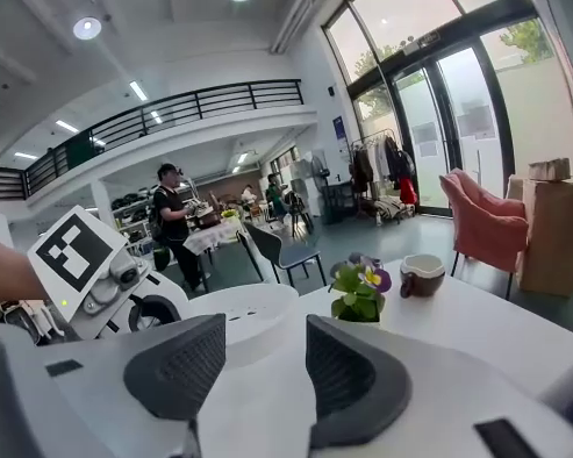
Comparing the surface at 123,205 and the surface at 314,143, the smaller distance from the camera belongs to the surface at 123,205.
Subtracting the depth of the surface at 144,188 from that of the surface at 269,151 gives 2.2 metres.
The photo places the surface at 212,183 at a depth of 4.9 metres.
The distance of the surface at 212,183 from the surface at 314,143 is about 3.1 metres.
